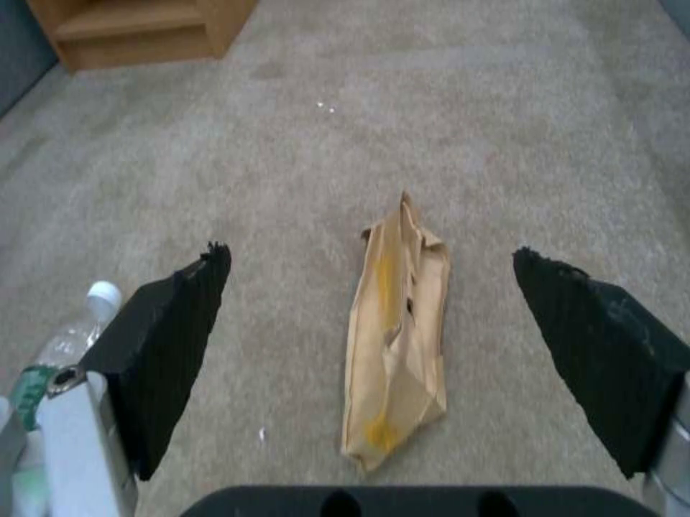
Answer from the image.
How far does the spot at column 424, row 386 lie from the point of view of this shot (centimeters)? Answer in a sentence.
Along the camera's viewing axis, the spot at column 424, row 386 is 26.8 cm out.
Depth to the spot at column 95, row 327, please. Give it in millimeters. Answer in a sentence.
From where the picture was taken, the spot at column 95, row 327 is about 352 mm away.
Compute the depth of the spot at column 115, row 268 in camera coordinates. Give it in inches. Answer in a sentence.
The camera is separated from the spot at column 115, row 268 by 17.5 in.
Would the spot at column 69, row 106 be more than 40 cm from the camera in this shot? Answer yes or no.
Yes
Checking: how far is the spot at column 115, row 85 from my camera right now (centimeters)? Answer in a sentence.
Along the camera's viewing axis, the spot at column 115, row 85 is 74.6 cm out.
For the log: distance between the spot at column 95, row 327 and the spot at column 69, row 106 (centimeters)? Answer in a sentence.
The distance from the spot at column 95, row 327 to the spot at column 69, row 106 is 57.2 cm.
